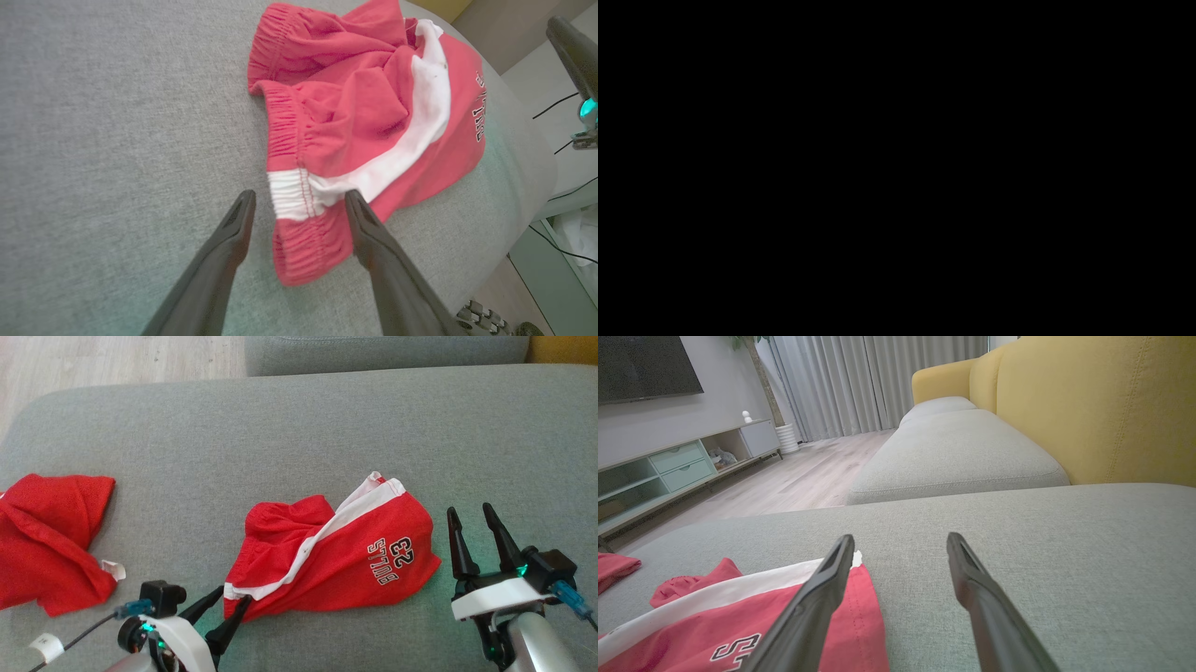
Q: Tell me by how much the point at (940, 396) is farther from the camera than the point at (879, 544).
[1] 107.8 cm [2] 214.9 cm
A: [2]
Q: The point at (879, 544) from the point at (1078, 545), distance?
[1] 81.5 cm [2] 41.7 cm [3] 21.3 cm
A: [3]
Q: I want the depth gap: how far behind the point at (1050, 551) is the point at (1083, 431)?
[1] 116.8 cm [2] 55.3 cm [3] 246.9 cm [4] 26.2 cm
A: [4]
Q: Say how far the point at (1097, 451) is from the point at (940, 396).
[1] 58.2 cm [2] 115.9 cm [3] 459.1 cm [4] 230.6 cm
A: [4]
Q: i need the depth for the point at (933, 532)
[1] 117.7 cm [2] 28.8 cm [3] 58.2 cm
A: [2]
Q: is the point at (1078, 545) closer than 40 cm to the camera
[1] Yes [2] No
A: [1]
